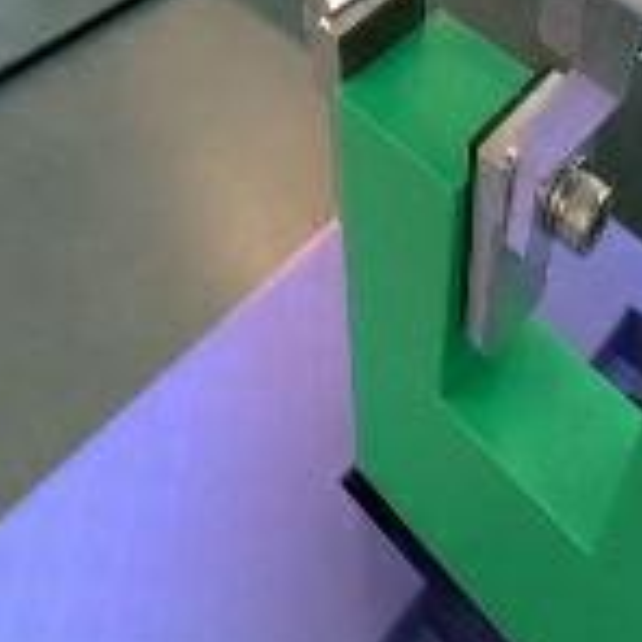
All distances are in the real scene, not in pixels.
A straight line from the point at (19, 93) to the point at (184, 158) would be 107 millimeters long.
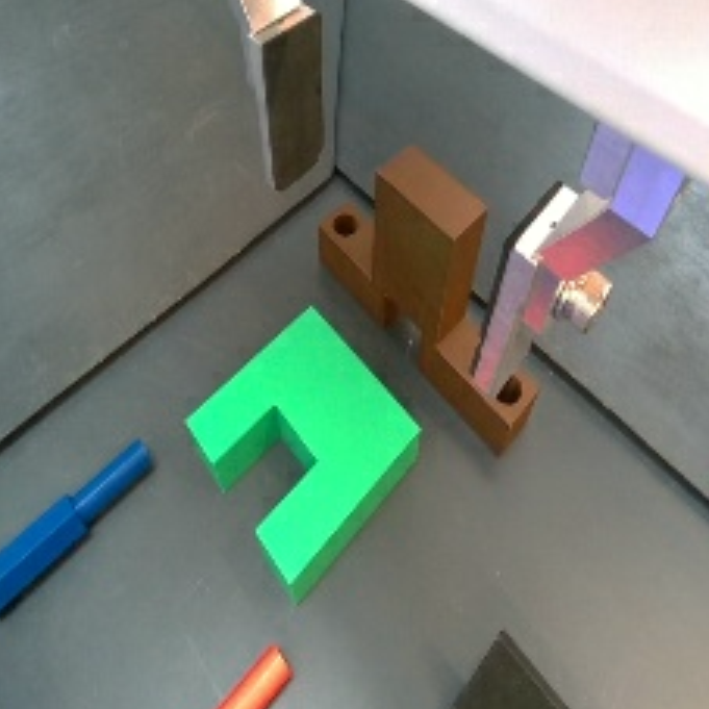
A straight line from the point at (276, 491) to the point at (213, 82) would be 234 millimeters long.
